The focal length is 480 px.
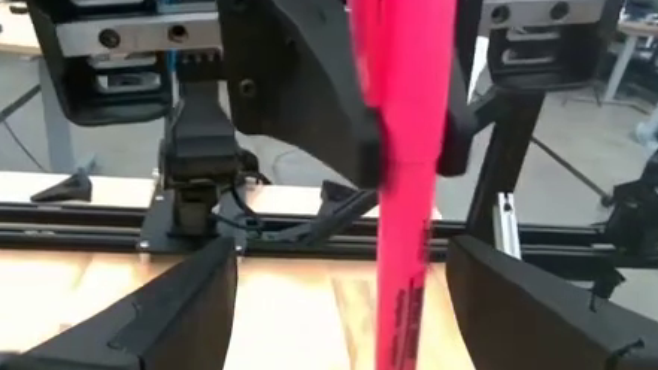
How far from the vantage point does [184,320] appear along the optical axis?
2.73 inches

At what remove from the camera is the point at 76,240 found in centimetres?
54.8

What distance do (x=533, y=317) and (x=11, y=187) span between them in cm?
73.4

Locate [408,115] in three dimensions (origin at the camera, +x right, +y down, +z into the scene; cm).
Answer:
(1.4, -1.2, 8.8)

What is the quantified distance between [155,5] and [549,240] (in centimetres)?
67.0

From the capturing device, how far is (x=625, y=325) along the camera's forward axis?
0.067 meters

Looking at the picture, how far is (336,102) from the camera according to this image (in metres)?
0.103

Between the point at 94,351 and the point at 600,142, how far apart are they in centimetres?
412.6

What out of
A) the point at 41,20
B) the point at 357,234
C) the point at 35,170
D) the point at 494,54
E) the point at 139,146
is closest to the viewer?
the point at 41,20

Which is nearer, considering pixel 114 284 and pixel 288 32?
pixel 288 32

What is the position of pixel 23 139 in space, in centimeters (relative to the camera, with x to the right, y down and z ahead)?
(-162.7, -24.2, 246.0)

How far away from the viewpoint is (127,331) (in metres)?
0.062

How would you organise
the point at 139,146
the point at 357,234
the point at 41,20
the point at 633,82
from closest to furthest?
the point at 41,20 → the point at 357,234 → the point at 139,146 → the point at 633,82

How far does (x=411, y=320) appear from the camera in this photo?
105 mm

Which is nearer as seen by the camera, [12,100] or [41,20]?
[41,20]

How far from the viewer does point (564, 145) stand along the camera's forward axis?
136.74 inches

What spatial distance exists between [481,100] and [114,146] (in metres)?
2.471

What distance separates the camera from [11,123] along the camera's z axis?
8.577 ft

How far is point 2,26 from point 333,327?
1.816 meters

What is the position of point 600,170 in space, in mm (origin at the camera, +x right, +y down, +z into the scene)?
(1714, -91, 3140)

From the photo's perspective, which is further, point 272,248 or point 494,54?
point 272,248

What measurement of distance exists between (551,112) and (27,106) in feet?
12.914

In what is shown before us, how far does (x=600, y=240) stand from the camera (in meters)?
0.712
